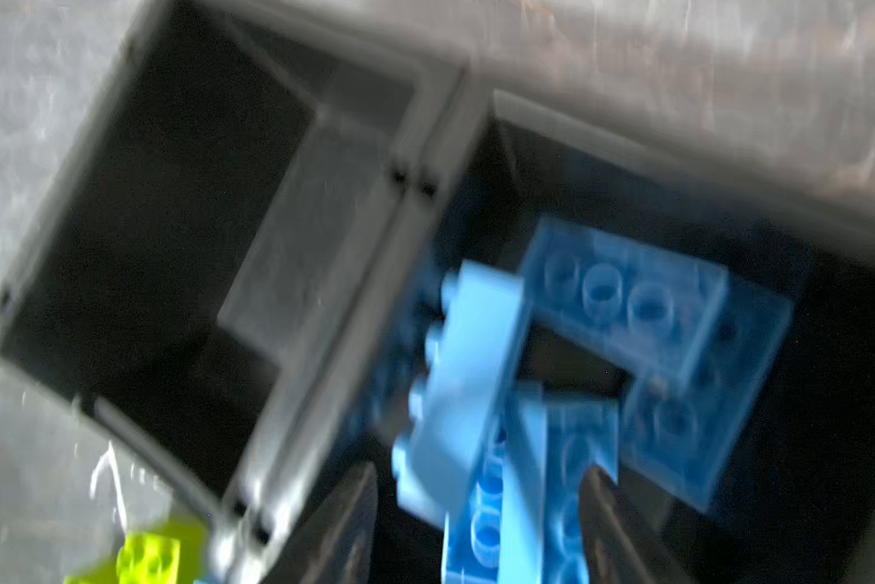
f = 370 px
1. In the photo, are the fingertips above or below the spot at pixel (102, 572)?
above
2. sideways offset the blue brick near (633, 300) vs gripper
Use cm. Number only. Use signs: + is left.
-5.1
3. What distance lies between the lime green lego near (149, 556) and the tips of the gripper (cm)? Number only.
17.7
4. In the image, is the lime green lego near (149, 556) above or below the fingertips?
below
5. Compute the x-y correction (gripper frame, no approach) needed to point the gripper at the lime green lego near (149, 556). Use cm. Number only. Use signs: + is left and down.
[14.5, 9.6]
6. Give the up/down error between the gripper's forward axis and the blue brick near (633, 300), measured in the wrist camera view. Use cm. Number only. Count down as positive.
-2.5
